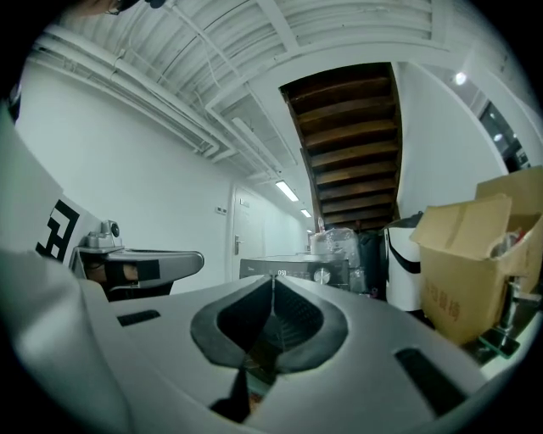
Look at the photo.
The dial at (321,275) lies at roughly 0.46 metres from the camera.
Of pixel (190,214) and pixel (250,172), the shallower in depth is pixel (190,214).
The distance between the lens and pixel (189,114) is 1.04 metres.
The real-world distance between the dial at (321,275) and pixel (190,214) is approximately 1.62 metres.
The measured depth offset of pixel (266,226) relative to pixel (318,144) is 1.66 metres.
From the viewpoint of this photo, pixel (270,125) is 1.64 metres away.
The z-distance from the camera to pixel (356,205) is 1.82 metres.
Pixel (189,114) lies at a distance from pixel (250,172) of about 1.65 metres.
